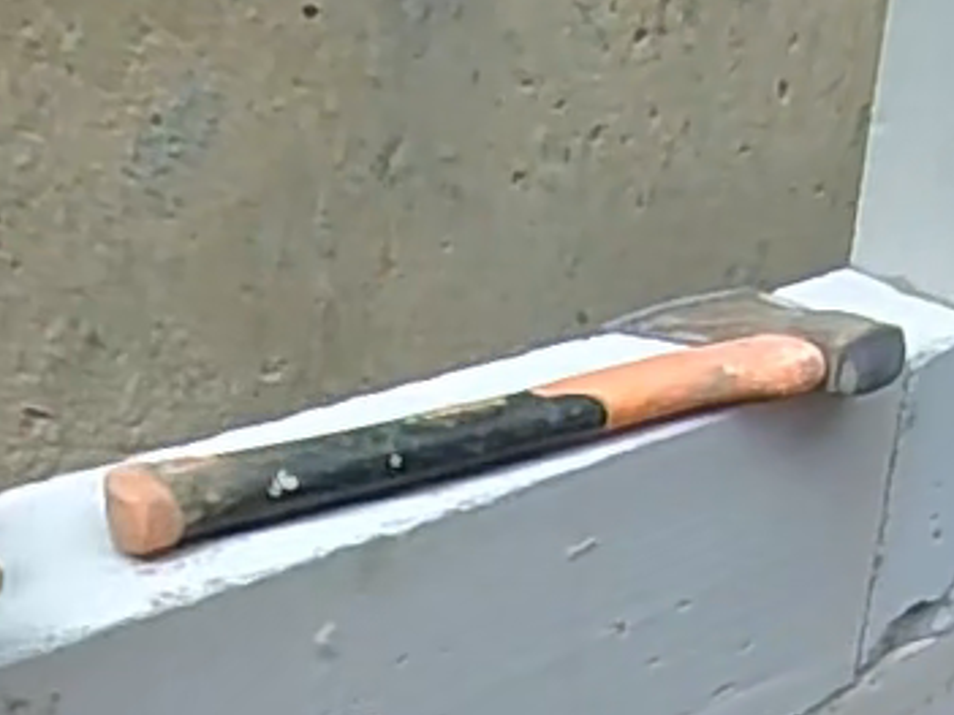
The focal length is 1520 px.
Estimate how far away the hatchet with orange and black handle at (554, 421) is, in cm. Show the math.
Opposite edges: (102, 506), (895, 325)
True span: about 33.6 cm
Span in the image = sqrt((895 - 102)^2 + (506 - 325)^2) = 813 px
Depth = focal length * true span / span in the image = 1520 * 33.6 / 813 = 62.8 cm
